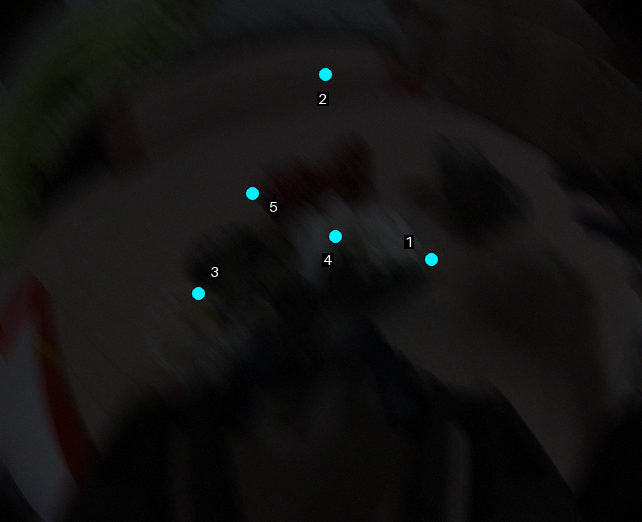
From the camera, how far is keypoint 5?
244 mm or so.

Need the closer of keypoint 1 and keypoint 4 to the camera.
Keypoint 4, I think.

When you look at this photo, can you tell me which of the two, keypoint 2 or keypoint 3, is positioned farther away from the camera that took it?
It's keypoint 2.

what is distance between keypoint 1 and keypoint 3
About 173 mm.

